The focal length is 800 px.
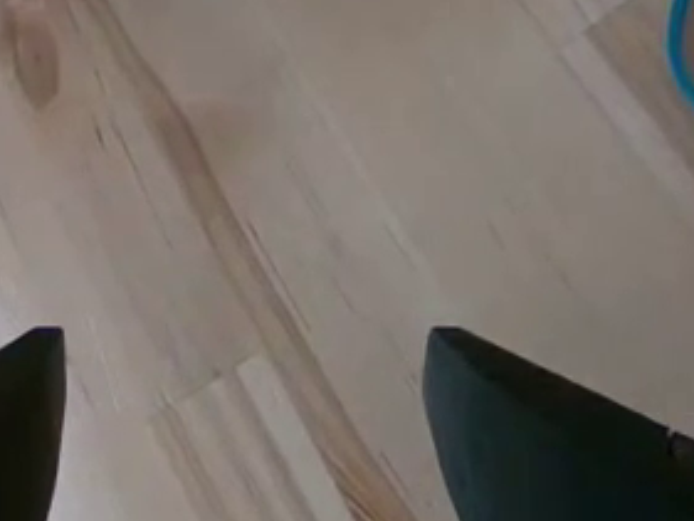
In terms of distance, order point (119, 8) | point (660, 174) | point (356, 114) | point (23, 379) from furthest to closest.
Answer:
point (119, 8)
point (356, 114)
point (660, 174)
point (23, 379)

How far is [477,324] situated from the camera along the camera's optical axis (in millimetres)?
174

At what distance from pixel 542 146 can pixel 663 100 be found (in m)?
0.02

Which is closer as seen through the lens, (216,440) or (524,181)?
(524,181)

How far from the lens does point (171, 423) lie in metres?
0.20

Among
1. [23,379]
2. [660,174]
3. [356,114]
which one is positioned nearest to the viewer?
[23,379]

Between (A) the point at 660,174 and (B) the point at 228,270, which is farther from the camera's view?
(B) the point at 228,270

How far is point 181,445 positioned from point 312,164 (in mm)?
79

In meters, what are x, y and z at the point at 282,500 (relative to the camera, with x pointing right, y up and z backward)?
(-0.016, -0.057, -0.192)

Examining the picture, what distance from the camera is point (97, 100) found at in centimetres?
21.2

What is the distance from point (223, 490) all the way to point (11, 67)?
0.14 m

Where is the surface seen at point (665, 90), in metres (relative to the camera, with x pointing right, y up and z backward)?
(0.058, 0.032, -0.161)

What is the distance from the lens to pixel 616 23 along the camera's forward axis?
164 millimetres

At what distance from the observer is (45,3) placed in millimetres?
219

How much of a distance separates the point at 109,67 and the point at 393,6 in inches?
3.16

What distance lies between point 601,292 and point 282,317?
69mm

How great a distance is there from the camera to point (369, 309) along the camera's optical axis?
0.601 ft

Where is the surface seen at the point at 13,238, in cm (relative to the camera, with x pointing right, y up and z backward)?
(-9.9, 0.6, -22.5)

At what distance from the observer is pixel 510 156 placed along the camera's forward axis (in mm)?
171

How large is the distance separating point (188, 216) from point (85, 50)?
0.194ft

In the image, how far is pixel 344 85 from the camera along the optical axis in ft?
0.61

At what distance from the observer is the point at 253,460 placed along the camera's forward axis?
19.4cm

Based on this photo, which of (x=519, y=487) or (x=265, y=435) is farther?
(x=265, y=435)
